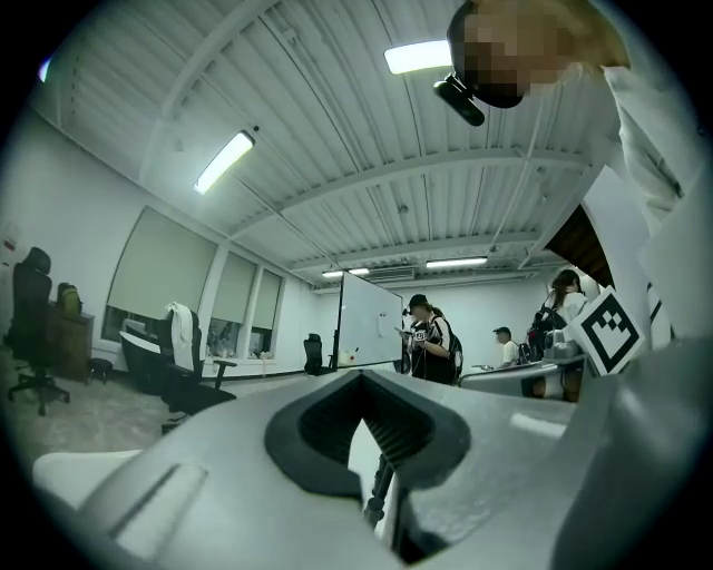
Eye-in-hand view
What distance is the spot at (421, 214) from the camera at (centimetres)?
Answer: 229.8 cm
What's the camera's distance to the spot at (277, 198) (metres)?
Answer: 2.100 m
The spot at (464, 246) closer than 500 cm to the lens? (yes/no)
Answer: yes
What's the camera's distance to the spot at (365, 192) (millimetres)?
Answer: 2000 mm
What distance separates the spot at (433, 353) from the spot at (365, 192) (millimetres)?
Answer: 1975 mm
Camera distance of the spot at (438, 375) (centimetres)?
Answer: 121.0 cm
